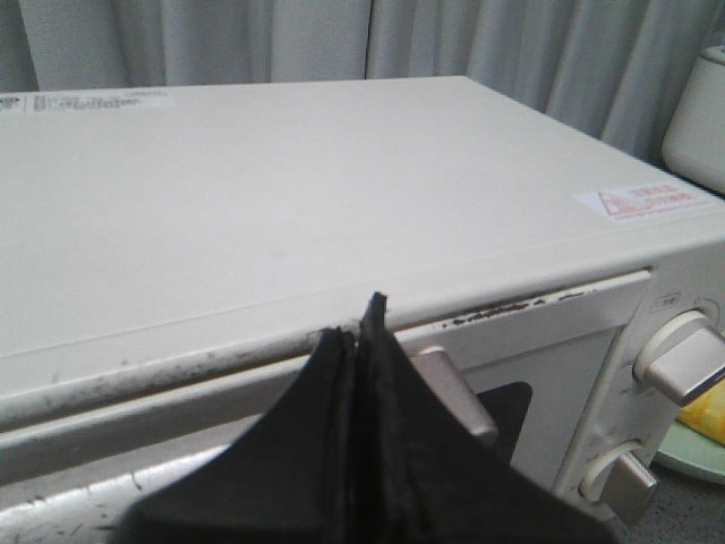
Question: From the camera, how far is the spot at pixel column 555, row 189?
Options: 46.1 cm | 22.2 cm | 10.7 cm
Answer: 22.2 cm

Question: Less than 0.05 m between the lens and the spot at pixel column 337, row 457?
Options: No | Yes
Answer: No

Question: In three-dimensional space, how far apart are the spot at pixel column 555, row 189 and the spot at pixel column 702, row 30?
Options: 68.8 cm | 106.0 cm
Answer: 68.8 cm

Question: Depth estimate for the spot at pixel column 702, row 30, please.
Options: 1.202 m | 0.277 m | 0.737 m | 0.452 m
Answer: 0.737 m

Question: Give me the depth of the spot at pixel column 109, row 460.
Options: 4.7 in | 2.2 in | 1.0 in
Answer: 4.7 in

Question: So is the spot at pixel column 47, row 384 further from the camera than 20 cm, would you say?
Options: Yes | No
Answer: No

